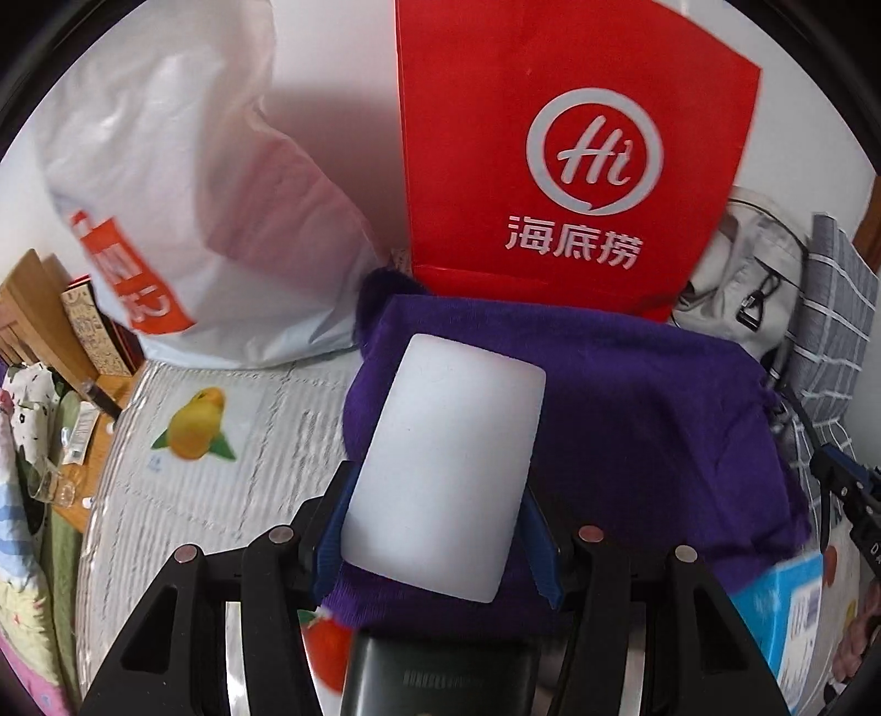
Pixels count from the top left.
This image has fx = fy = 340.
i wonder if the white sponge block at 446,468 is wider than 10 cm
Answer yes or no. No
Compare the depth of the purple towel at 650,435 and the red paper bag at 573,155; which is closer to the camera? The red paper bag
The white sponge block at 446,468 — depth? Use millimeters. 98 mm
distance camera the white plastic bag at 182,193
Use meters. 0.098 m
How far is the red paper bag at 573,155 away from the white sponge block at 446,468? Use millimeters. 179 mm
